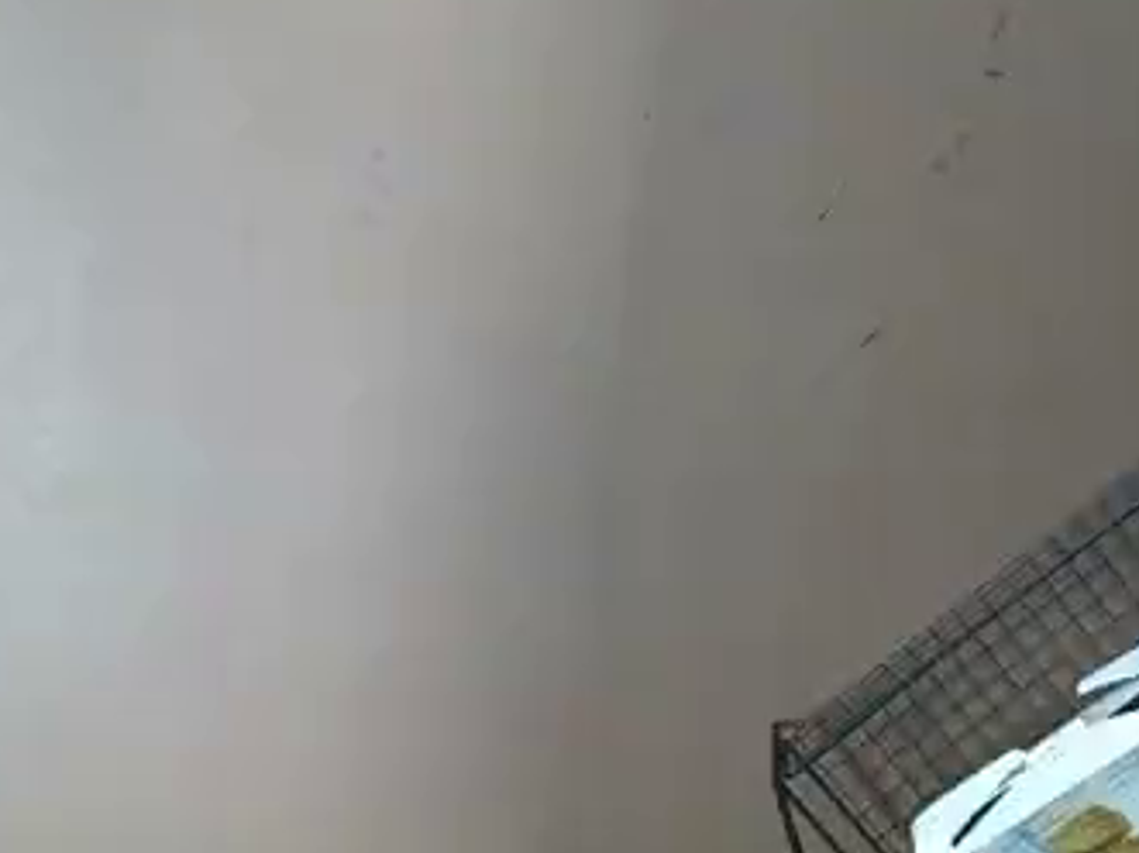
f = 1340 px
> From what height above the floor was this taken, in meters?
about 0.576 m
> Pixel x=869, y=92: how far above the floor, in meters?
about 0.000 m
